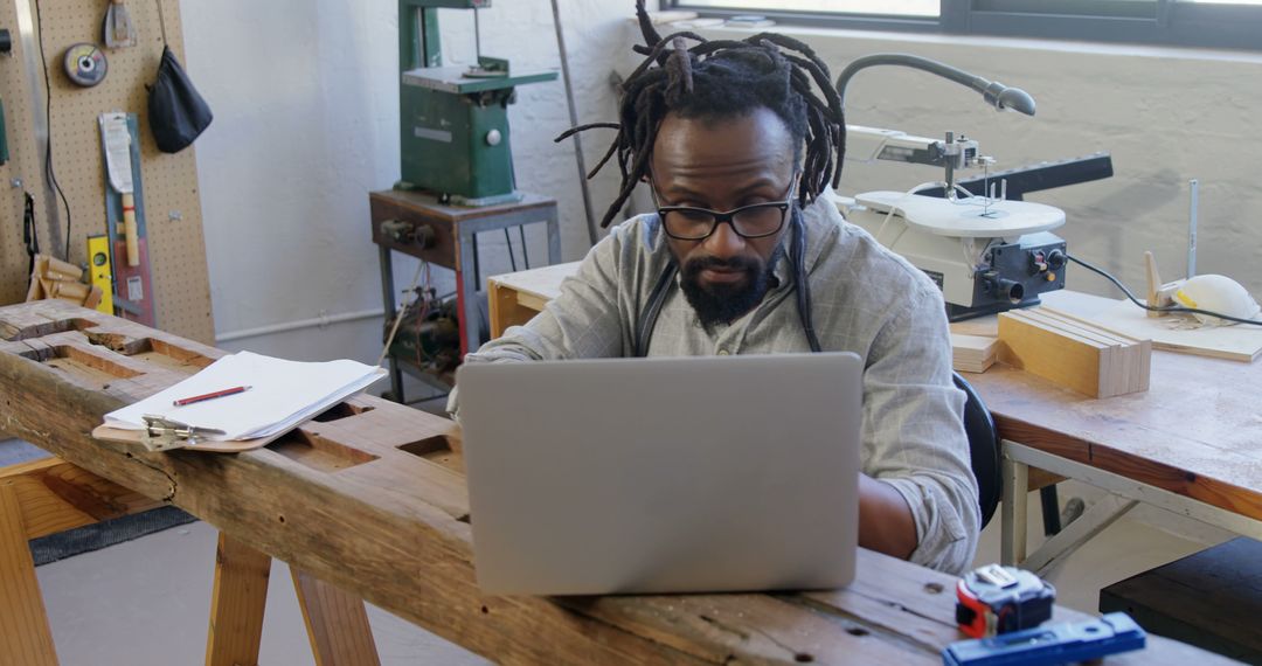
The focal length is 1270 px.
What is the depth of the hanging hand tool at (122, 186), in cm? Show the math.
Edges: (113, 112), (135, 267)
Real size across the line of sight: about 40.6 cm
Size in the image = sqrt((135 - 113)^2 + (267 - 112)^2) = 157 px
Distance = focal length * real size / size in the image = 1270 * 40.6 / 157 = 328.4 cm
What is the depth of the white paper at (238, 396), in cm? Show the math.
Edges: (93, 434), (386, 371)
Real size across the line of sight: about 40.2 cm
Size in the image = sqrt((386 - 93)^2 + (434 - 371)^2) = 300 px
Distance = focal length * real size / size in the image = 1270 * 40.2 / 300 = 170.2 cm
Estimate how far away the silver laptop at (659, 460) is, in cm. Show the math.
Edges: (467, 475), (860, 465)
Real size across the line of sight: about 31.4 cm
Size in the image = sqrt((860 - 467)^2 + (475 - 465)^2) = 393 px
Distance = focal length * real size / size in the image = 1270 * 31.4 / 393 = 101.5 cm
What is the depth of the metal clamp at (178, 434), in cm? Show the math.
Edges: (142, 417), (224, 433)
Real size across the line of sight: about 10.4 cm
Size in the image = sqrt((224 - 142)^2 + (433 - 417)^2) = 84 px
Distance = focal length * real size / size in the image = 1270 * 10.4 / 84 = 157.2 cm
